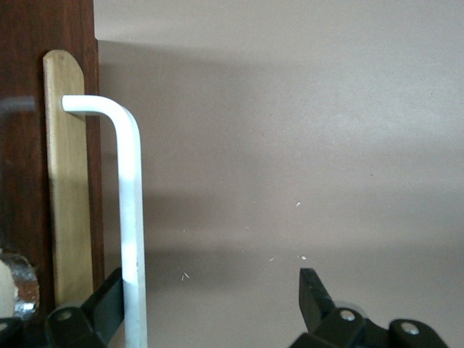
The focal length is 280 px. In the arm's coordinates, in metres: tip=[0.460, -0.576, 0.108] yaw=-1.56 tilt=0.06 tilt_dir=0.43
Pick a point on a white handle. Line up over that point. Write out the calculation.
White handle: pixel (75, 104)
Going straight down, the gripper lands at: (227, 234)
Error right in the picture ~ -0.064 m
Error up in the picture ~ 0.101 m
Picture right, in the arm's axes = (cos(yaw), sin(yaw)) = (cos(-1.56), sin(-1.56)) = (0.011, -1.000)
Picture up, in the arm's axes = (-sin(yaw), cos(yaw)) = (1.000, 0.011)
Move = error right * picture right + error up * picture up = -0.064 * (0.011, -1.000) + 0.101 * (1.000, 0.011) = (0.100, 0.065) m
Goal = tip + move = (0.460, -0.576) + (0.100, 0.065) = (0.560, -0.511) m
Distance to move = sqrt(0.100**2 + 0.065**2) = 0.119 m
Lined up already (within 0.02 m)? 0.119 >= 0.02, so no
